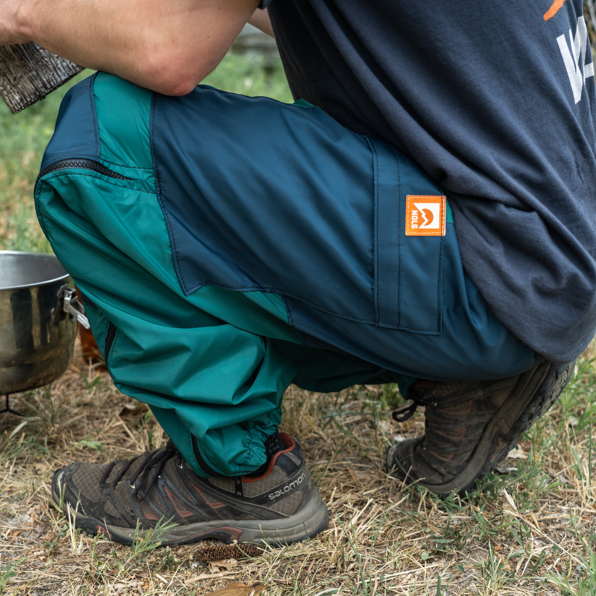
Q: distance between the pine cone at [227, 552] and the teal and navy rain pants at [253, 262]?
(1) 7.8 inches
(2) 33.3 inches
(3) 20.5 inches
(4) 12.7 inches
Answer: 4
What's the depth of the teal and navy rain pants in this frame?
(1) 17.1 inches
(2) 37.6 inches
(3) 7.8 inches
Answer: 2
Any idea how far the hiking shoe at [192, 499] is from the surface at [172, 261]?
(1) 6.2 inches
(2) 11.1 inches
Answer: 2
